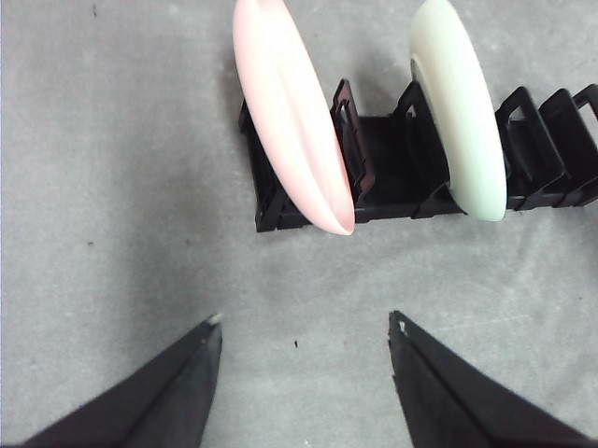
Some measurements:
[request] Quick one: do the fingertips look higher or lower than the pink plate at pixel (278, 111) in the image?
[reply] The fingertips are lower in the image.
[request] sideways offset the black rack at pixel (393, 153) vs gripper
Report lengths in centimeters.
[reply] 9.1 centimeters right or so.
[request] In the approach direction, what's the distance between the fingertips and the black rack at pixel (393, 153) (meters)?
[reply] Something like 0.336 meters.
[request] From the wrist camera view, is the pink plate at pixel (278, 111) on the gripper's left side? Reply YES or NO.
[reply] YES.
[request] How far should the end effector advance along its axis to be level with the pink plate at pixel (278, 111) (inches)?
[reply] 6.2 inches ahead.
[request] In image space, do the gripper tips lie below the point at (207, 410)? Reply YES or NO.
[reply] NO.
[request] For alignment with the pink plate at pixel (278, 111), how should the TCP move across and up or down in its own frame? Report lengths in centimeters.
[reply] Shift 1.7 centimeters left and 4.5 centimeters up.
